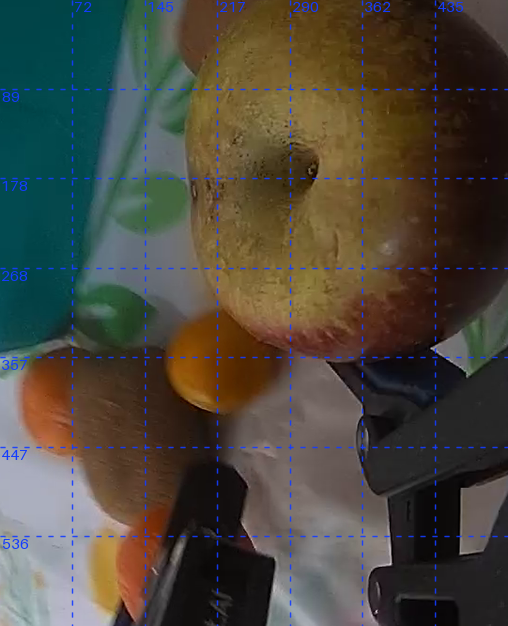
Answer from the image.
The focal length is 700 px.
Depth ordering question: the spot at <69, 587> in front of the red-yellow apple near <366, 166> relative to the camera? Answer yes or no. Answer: no
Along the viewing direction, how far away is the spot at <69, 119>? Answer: 23.9 centimetres
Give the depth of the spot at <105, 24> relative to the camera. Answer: 23.1 centimetres
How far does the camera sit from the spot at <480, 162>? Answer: 9.2 centimetres
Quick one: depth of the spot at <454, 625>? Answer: 8.3 centimetres
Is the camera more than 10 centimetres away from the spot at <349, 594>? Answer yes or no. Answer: yes
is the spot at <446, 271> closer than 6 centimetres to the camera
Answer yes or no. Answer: no
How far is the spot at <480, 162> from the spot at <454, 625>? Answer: 6.2 centimetres
